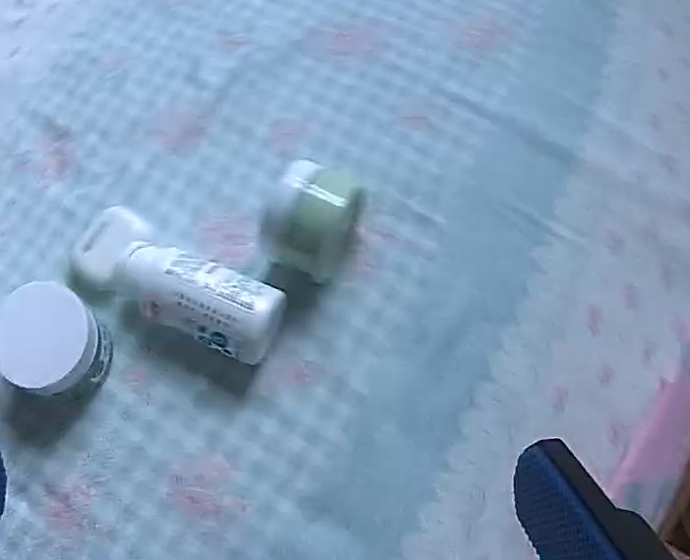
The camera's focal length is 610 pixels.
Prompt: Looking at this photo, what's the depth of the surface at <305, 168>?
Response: 363 mm

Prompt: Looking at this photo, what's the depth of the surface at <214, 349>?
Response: 382 mm

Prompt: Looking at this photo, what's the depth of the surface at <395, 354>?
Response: 384 mm

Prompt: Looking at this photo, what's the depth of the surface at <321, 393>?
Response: 376 mm

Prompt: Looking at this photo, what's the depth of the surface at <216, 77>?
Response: 449 mm

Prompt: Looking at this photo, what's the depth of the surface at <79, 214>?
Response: 412 mm

